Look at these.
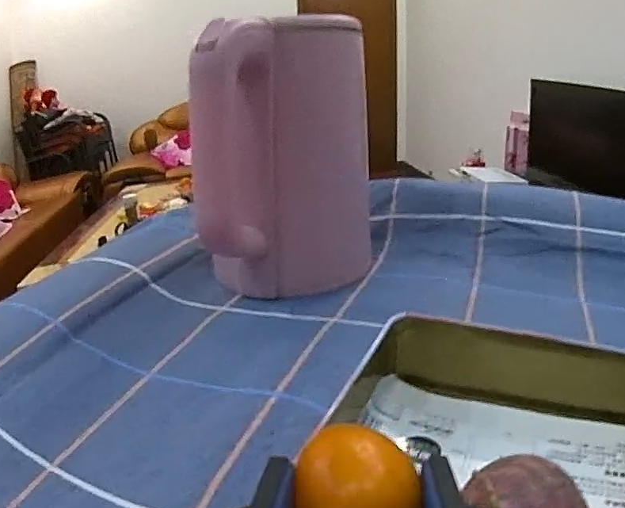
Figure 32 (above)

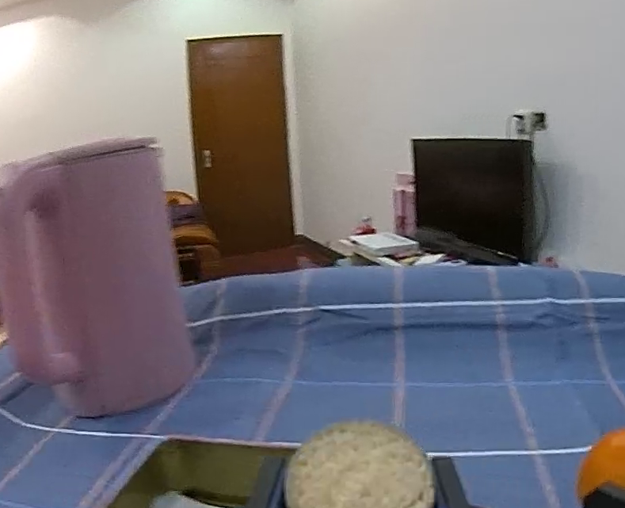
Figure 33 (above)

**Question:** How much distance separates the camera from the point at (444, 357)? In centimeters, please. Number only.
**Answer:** 39.0

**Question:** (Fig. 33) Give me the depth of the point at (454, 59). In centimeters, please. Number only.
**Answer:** 206.6

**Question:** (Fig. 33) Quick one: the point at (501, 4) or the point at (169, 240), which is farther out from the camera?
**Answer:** point at (501, 4)

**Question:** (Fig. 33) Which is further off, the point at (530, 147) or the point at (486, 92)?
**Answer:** point at (486, 92)

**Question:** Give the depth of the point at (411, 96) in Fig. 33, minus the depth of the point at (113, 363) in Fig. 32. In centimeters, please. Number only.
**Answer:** 218.1

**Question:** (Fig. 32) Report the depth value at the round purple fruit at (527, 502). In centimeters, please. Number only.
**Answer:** 12.2

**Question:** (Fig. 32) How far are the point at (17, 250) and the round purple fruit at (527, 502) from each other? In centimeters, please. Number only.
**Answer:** 246.5

